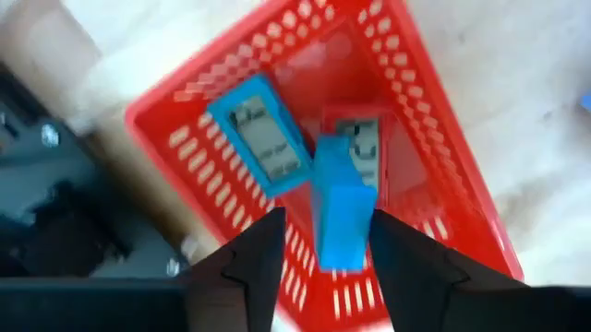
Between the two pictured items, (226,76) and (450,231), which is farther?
(450,231)

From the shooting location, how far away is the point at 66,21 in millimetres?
164

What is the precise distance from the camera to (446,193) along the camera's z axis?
16.1cm

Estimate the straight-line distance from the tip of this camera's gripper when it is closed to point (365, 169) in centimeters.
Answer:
5.5

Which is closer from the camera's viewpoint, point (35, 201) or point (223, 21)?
point (223, 21)

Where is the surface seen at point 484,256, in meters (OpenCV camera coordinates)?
(0.087, 0.041, 0.138)

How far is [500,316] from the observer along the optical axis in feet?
0.15

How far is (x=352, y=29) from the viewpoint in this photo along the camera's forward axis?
14.6cm

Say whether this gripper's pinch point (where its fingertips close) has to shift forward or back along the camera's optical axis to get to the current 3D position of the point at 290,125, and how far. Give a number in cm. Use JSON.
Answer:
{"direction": "forward", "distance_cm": 5.0}

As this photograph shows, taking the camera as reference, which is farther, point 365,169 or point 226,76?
point 365,169

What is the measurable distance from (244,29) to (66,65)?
14.1cm

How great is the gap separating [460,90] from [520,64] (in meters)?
0.03

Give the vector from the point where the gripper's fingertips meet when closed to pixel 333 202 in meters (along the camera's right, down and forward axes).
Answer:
(0.001, -0.008, -0.013)

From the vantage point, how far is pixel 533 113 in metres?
0.15

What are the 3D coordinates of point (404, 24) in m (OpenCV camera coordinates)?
(0.034, -0.046, 0.094)

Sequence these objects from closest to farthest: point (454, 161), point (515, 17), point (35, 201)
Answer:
point (454, 161) → point (515, 17) → point (35, 201)

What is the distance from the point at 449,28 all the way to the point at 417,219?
0.11m

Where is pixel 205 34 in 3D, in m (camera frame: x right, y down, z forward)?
(-0.049, -0.072, 0.159)

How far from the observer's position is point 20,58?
6.94 inches

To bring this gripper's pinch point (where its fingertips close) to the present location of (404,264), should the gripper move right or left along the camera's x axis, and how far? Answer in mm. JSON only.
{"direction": "right", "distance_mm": 17}

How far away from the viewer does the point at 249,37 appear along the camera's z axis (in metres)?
0.11

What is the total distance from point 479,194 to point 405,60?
5.8cm

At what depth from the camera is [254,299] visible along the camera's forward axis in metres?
0.07

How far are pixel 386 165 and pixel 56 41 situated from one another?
20.1cm

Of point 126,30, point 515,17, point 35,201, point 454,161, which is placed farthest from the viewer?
point 35,201

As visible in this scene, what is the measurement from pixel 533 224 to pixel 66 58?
29.6 cm

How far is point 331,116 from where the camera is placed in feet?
0.51
